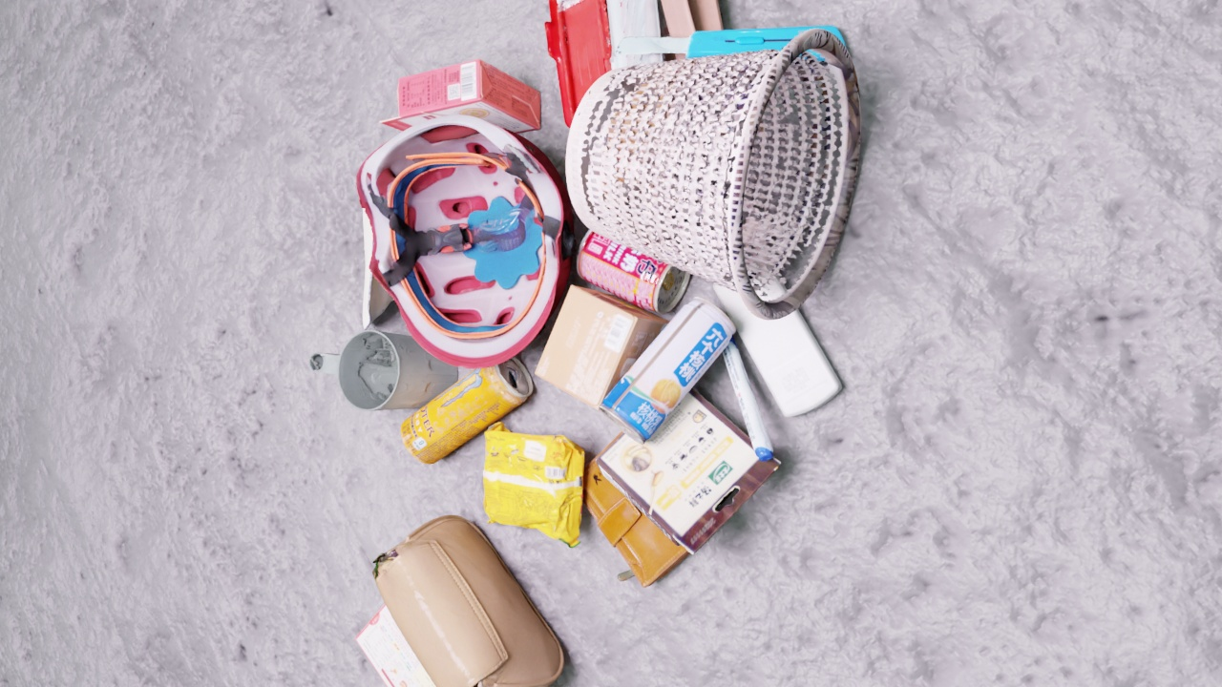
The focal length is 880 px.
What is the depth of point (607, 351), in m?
0.797
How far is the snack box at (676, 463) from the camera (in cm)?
79.3
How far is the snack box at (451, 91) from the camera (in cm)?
91.5
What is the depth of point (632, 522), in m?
0.831
